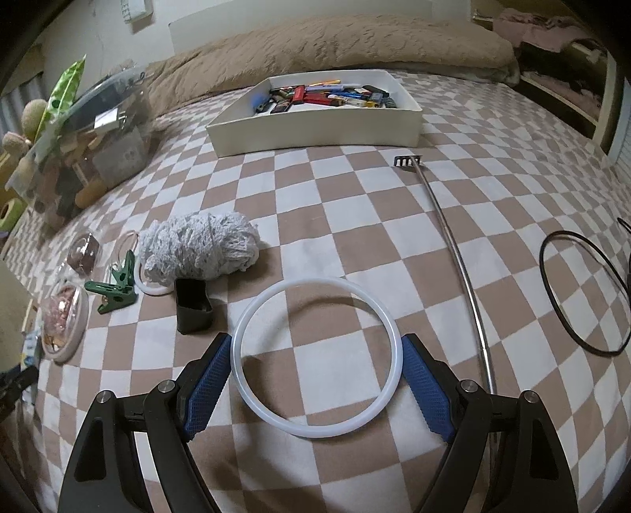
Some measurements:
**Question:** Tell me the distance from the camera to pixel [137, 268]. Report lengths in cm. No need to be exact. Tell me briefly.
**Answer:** About 17 cm.

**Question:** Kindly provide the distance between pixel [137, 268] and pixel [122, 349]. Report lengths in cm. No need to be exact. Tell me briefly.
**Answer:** approx 8 cm

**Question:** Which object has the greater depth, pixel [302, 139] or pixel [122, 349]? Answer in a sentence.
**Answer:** The more distant is pixel [302, 139].

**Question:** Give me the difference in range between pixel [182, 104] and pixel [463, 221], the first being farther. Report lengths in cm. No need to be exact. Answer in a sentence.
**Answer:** Pixel [182, 104] is 41 cm farther back.

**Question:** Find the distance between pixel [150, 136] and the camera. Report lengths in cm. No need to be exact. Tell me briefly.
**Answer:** Roughly 36 cm.

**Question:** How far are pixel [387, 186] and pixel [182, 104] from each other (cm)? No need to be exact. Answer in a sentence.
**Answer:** They're about 81 cm apart.

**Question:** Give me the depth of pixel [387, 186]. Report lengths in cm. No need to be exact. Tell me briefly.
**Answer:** Depth: 20 cm.

